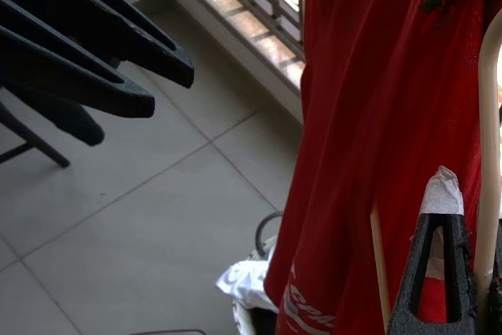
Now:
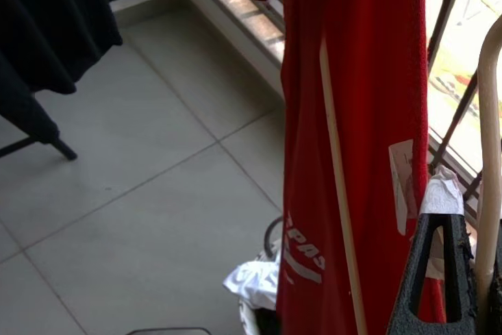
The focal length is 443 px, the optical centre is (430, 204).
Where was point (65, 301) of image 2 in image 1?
[64, 308]
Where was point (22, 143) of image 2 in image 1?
[18, 150]
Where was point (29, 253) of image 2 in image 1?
[26, 261]
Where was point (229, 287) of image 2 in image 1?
[222, 288]
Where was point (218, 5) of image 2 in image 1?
[203, 5]
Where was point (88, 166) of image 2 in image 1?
[81, 173]
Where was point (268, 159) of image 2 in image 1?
[262, 157]
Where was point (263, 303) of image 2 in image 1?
[256, 302]
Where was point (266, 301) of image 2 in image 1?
[259, 301]
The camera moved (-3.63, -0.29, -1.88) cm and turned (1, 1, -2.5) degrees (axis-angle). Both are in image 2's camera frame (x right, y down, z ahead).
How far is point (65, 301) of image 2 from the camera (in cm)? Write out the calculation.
Match in image 1: (64, 308)
Lens distortion: too large to triangulate
Depth ≈ 114.2 cm
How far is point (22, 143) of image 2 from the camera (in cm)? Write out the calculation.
Match in image 1: (18, 150)
Lens distortion: too large to triangulate
Depth ≈ 127.0 cm
